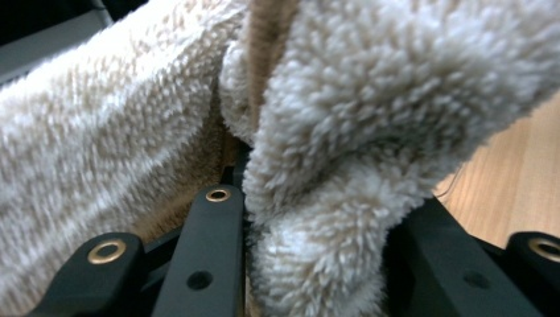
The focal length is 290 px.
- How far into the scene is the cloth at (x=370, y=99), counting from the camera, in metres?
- It's 0.052 metres away.
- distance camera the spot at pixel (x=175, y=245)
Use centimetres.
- It's 7.4 centimetres away.
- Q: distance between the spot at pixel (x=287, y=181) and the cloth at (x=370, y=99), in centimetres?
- My estimate is 2.5 centimetres.
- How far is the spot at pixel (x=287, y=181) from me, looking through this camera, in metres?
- It's 0.064 metres away.
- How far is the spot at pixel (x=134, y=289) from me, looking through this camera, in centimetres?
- 5.9 centimetres or so.
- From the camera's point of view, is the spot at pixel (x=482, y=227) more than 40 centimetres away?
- no
